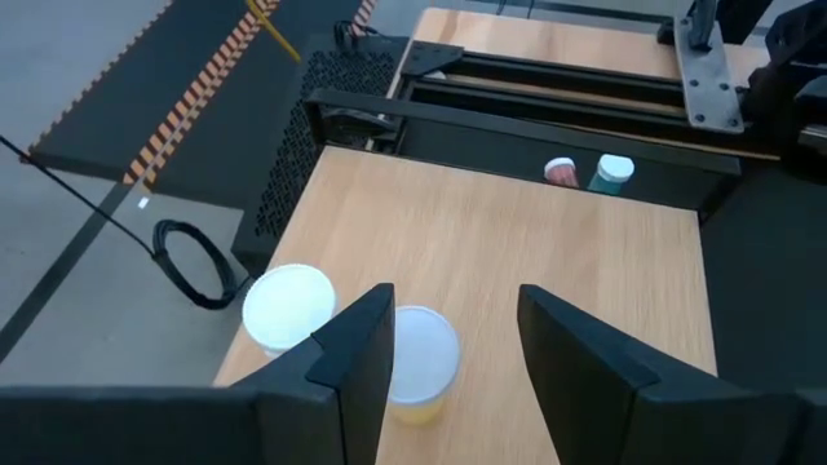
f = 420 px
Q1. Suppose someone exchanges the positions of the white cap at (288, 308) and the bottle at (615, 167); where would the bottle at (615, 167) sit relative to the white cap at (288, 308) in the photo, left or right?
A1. Left.

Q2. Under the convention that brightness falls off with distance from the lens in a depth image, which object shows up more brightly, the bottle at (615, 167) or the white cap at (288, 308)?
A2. The white cap.

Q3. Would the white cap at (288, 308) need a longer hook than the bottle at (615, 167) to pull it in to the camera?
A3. No.

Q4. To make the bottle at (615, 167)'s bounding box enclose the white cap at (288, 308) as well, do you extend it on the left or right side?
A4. Left.

